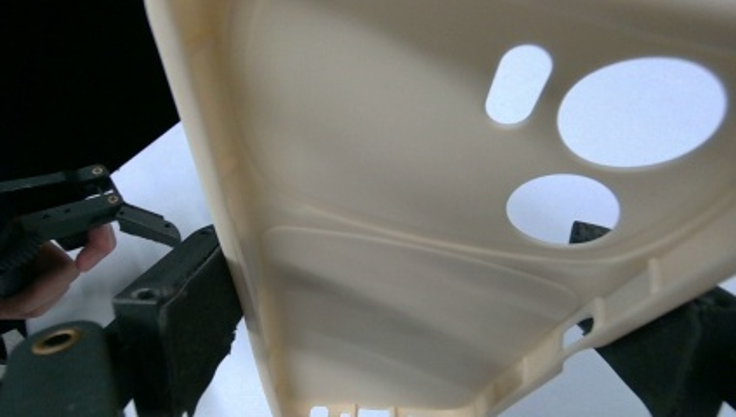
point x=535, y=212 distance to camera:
23.2 centimetres
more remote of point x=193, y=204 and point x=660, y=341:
Point x=193, y=204
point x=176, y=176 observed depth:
36.6 centimetres
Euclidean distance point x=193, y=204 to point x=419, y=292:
30.3 centimetres
